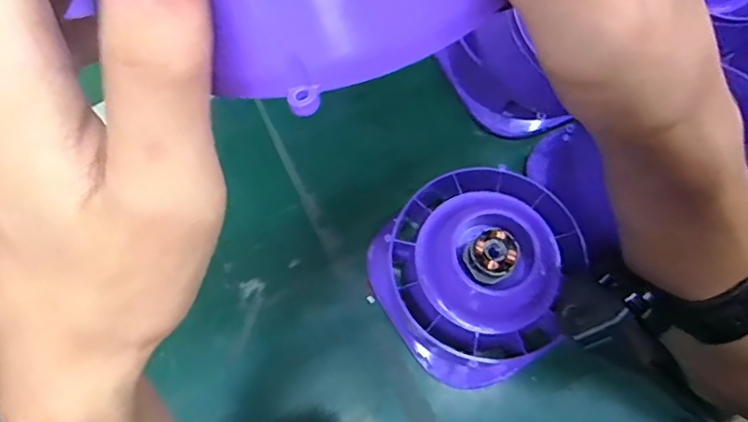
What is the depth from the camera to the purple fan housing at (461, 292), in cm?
36.7
